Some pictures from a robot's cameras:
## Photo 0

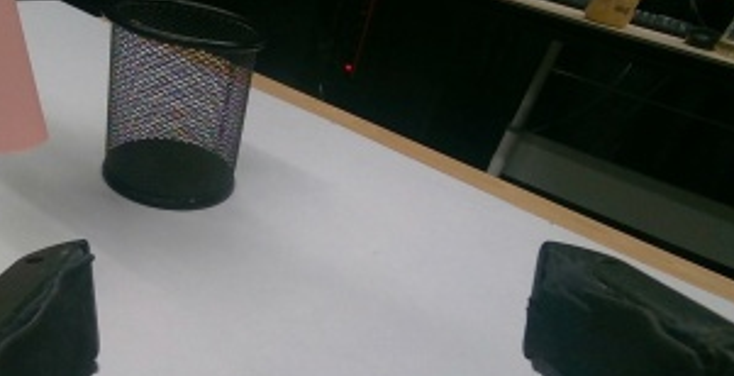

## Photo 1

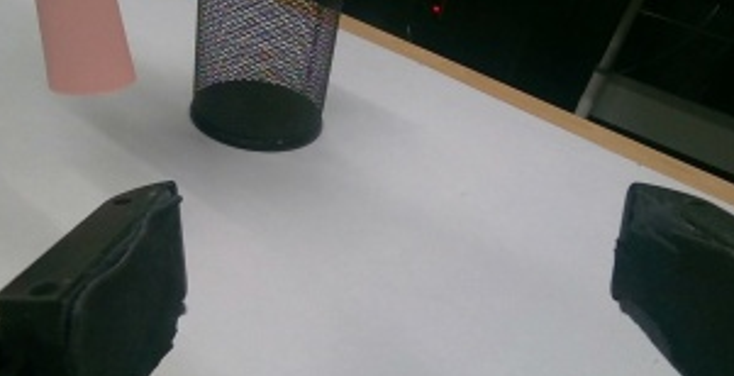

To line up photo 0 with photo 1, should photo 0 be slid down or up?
up

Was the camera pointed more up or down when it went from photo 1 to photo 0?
up

